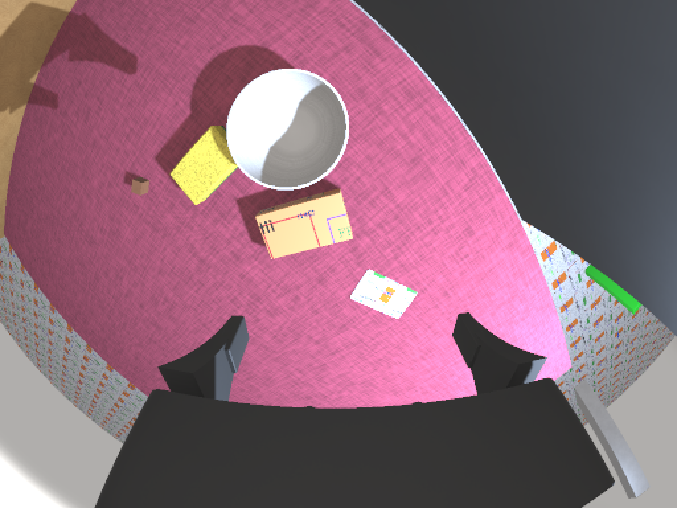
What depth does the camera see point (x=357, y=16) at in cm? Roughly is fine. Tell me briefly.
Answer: The camera is 24 cm from point (x=357, y=16).
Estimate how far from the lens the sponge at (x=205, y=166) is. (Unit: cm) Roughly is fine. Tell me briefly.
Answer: The sponge at (x=205, y=166) sits about 29 cm away.
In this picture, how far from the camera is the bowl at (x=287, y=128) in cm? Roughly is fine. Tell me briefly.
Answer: Looks like 30 cm.
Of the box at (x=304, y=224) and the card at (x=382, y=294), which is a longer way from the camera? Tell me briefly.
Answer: The card lies farther out.
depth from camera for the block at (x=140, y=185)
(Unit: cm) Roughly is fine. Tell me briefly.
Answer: Maybe 31 cm.
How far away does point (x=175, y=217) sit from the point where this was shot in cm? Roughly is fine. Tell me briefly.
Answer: 34 cm or so.
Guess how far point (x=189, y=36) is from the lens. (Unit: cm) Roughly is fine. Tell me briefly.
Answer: About 24 cm.
